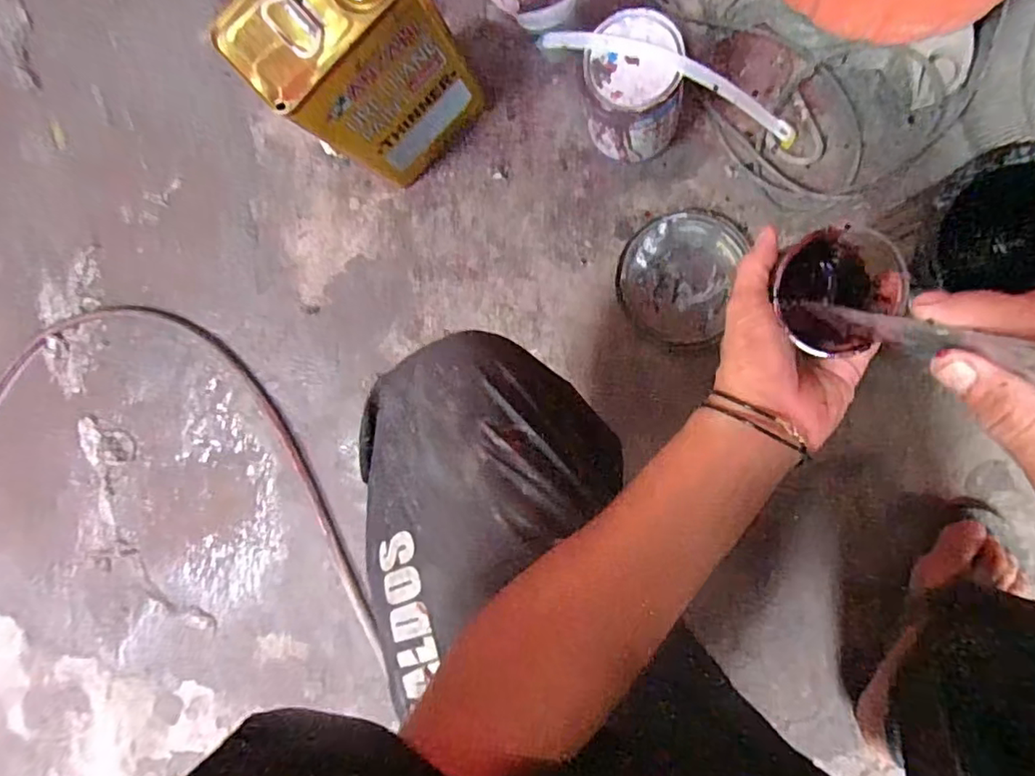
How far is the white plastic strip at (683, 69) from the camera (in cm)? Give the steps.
Edges: (545, 33), (795, 135)
Real size ≈ 26.8 cm
Size in the image = √((795 - 545)² + (135 - 33)²) = 270 px
Focal length ≈ 580 px
Distance = focal length · real size / size in the image = 580 · 26.8 / 270 = 57.6 cm
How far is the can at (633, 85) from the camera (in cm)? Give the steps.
Edges: (633, 8), (633, 163)
Real size ≈ 16.1 cm
Size in the image = 163 - 8 = 155 px
Distance = focal length · real size / size in the image = 580 · 16.1 / 155 = 60.2 cm
